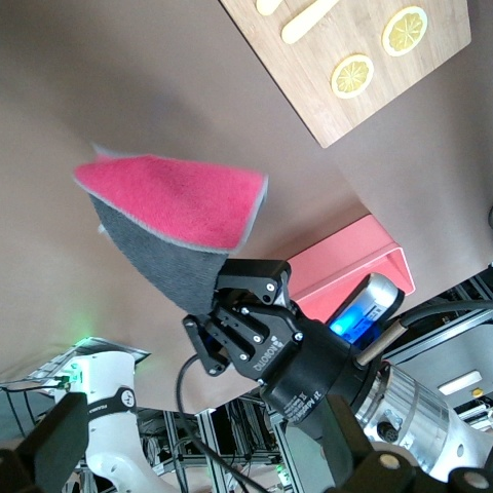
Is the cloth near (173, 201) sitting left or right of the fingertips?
left
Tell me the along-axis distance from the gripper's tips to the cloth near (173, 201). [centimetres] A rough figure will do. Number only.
18
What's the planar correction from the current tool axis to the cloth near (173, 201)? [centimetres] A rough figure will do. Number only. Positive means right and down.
[-4, -9]
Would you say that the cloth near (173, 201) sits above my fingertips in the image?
yes
